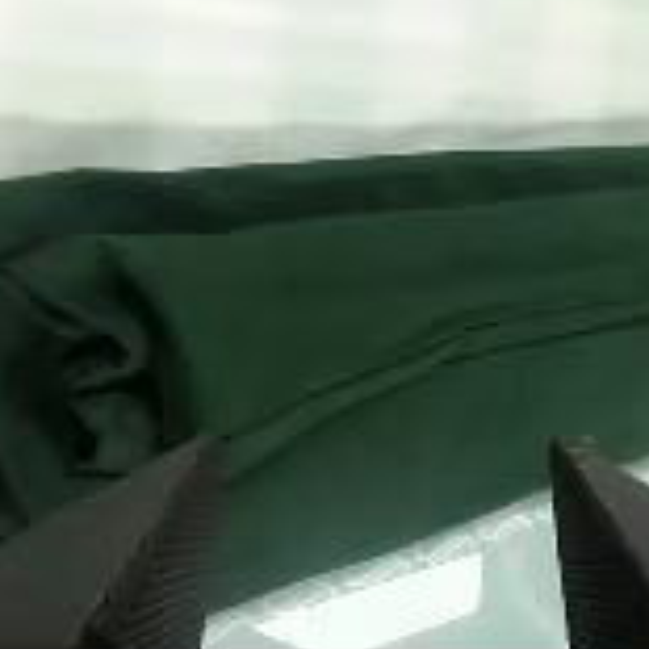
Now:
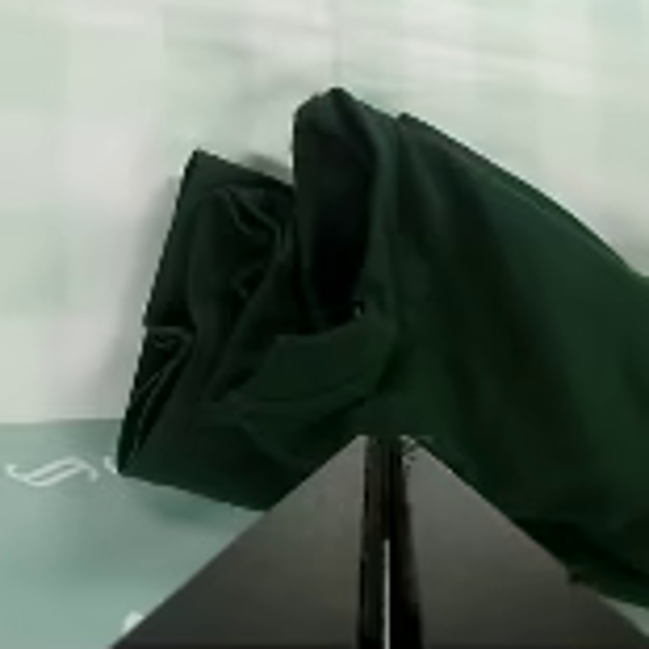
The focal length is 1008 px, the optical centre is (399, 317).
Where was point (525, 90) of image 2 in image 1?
[645, 111]
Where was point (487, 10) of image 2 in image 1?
[626, 10]
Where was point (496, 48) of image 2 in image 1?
[626, 59]
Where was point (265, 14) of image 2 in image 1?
[394, 39]
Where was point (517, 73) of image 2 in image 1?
[641, 90]
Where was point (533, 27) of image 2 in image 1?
out of view
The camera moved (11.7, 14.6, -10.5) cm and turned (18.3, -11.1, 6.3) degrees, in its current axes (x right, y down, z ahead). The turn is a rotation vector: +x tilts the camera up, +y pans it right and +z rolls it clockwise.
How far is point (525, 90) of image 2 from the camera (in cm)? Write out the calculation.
Match in image 1: (645, 111)
Lens distortion: small
Corrected for the turn = (645, 111) rotated by (-18.3, 11.1, -6.3) degrees = (851, 396)
Parallax in x = 851 − 525 = 326 px
Pixels from centre = 851 − 399 = 452 px
Depth = (focal length × move right − pixels from centre × move ahead) ÷ parallax = (1008 × 11.7 − 452 × (-10.5)) ÷ 326 = (11793.6 − (-4746)) ÷ 326 = 16539.6 ÷ 326 = 50.7 cm
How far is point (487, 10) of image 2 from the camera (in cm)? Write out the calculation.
Match in image 1: (626, 10)
Lens distortion: small
Corrected for the turn = (626, 10) rotated by (-18.3, 11.1, -6.3) degrees = (809, 299)
Parallax in x = 809 − 487 = 322 px
Pixels from centre = 809 − 399 = 410 px
Depth = (focal length × move right − pixels from centre × move ahead) ÷ parallax = (1008 × 11.7 − 410 × (-10.5)) ÷ 322 = (11793.6 − (-4305)) ÷ 322 = 16098.6 ÷ 322 = 50.0 cm
